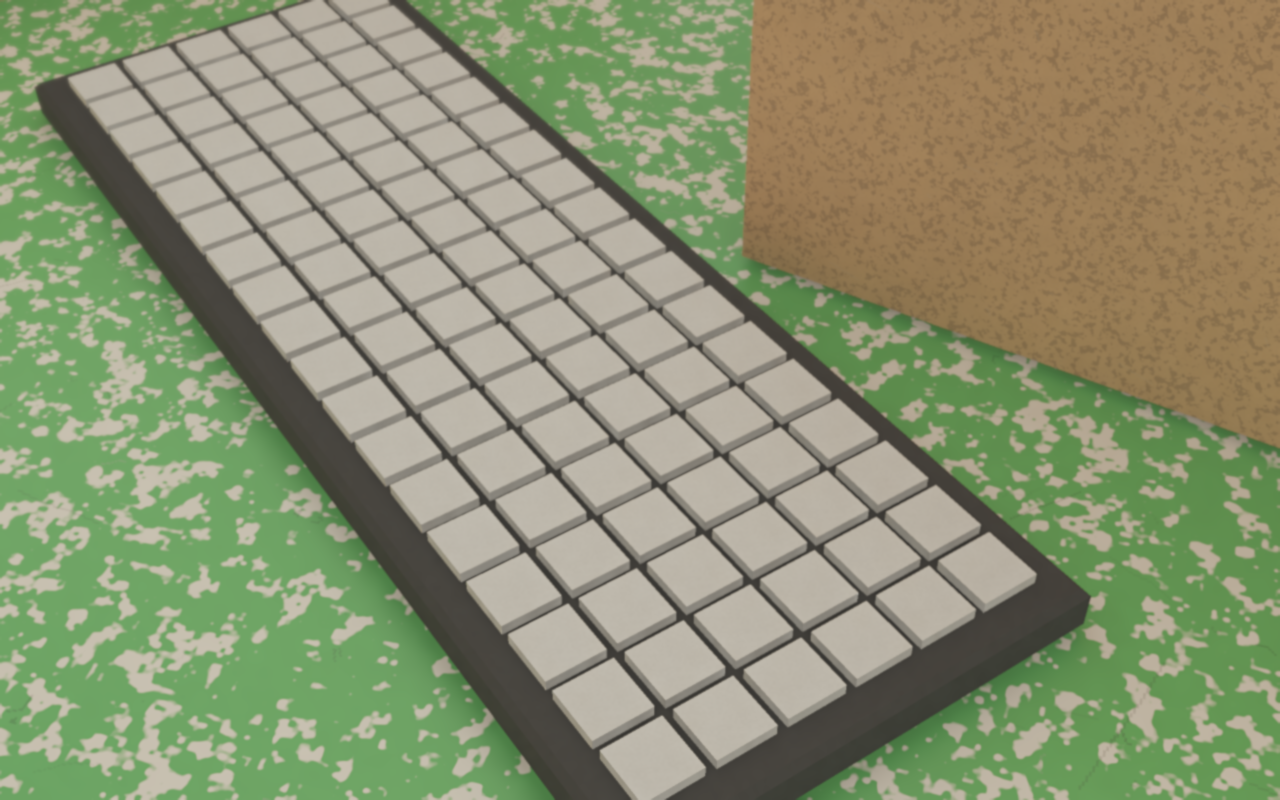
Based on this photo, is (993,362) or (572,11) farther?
(572,11)

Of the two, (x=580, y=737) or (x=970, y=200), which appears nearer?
(x=580, y=737)

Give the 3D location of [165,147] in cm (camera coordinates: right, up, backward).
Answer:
(-14.9, 7.9, -52.0)

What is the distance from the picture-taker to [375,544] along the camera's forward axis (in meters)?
0.40

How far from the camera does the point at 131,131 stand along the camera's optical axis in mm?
524

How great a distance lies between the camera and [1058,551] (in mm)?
413

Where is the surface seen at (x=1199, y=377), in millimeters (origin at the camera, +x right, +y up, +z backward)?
(148, 6, -436)

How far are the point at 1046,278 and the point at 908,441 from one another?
6.3 cm

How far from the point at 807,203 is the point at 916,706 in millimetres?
164

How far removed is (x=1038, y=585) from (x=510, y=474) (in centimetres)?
13.0

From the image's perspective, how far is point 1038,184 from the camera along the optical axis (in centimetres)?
42.7

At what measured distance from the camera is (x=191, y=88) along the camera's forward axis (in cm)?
54.2

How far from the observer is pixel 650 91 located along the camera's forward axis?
0.57m

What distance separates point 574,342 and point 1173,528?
16.4 centimetres

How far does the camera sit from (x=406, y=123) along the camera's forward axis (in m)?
0.53

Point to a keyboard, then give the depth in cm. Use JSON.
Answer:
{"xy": [554, 413], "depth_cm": 42.7}

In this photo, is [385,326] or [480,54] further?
[480,54]

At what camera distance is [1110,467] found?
43.5 cm
